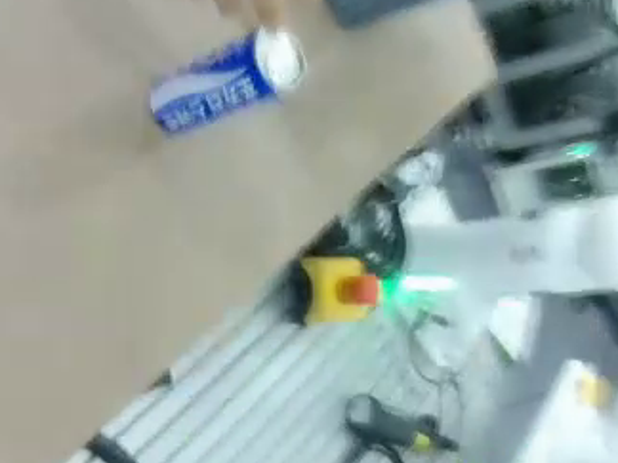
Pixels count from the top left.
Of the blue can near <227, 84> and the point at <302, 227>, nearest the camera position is the blue can near <227, 84>.
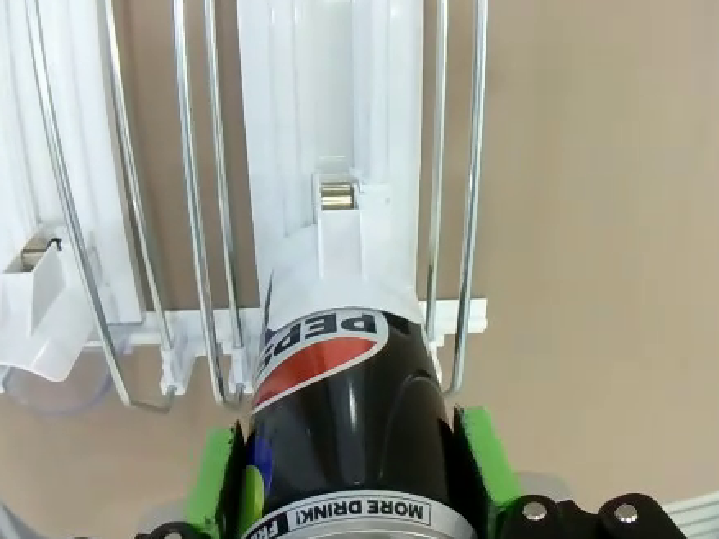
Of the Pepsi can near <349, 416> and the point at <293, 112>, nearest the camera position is the Pepsi can near <349, 416>.
